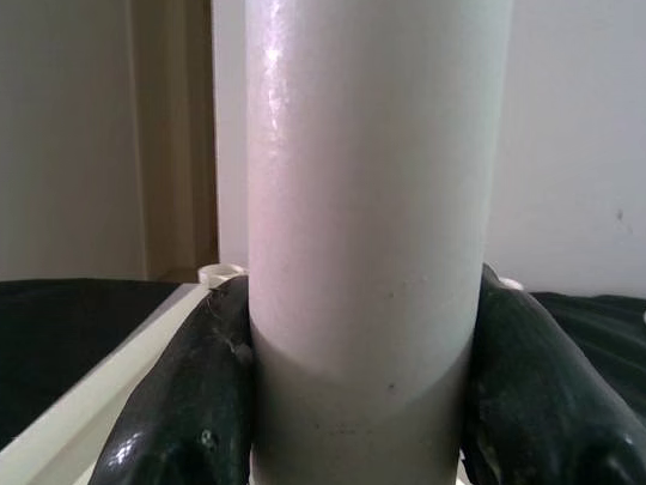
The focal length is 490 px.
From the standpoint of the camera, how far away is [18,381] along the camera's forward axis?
0.356 metres

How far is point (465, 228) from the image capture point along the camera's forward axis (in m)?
0.064

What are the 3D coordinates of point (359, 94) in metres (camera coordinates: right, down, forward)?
(0.004, -0.018, 0.058)

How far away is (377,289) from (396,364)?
0.035 ft

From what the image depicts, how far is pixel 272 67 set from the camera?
0.063 meters

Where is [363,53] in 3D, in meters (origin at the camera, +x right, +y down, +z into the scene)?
(0.005, -0.022, 0.057)

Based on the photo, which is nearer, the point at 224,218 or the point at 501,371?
the point at 501,371

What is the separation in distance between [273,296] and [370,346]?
15mm

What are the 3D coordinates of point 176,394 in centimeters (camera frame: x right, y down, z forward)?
(-1.8, 1.9, 6.0)

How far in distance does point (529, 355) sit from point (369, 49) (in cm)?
4.3

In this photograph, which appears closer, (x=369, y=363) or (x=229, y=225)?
(x=369, y=363)

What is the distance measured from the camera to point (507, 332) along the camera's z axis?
68mm

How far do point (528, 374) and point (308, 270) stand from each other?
0.099 feet

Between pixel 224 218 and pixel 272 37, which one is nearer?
pixel 272 37

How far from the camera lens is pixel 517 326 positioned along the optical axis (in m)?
0.068

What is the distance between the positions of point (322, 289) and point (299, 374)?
0.043 feet

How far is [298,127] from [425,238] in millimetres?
21

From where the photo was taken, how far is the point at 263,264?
68mm

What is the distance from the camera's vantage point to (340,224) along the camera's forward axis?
6.1 cm

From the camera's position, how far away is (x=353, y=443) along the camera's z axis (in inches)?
2.66

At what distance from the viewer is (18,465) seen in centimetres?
23.8
